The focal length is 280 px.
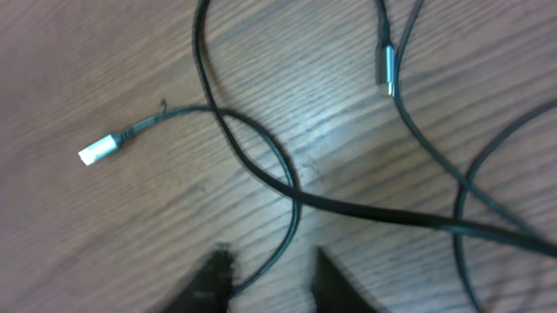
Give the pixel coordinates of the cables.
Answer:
(365, 211)

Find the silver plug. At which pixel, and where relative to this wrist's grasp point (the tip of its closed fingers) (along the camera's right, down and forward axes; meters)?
[97,151], offset (-0.141, -0.038, 0.126)

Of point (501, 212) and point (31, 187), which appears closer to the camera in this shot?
point (501, 212)

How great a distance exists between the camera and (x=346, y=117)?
0.592ft

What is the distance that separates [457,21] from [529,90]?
0.055 metres

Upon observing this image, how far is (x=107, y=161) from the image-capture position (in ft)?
0.761

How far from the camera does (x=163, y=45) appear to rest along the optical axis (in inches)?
8.31

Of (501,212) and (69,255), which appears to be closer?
(501,212)

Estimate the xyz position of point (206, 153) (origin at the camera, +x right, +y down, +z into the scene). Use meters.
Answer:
(-0.051, -0.001, 0.208)

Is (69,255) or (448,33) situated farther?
(69,255)

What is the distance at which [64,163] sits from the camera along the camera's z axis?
0.800 feet

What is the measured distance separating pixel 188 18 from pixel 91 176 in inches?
6.03

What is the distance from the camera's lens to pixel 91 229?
0.792 feet

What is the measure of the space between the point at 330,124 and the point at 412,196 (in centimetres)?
6.8

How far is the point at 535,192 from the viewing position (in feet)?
0.515

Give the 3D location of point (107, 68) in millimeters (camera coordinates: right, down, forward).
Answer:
(-136, -70, 225)

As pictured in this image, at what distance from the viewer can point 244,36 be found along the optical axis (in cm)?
19.4

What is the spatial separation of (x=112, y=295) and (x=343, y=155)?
228 mm

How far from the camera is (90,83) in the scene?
231 mm
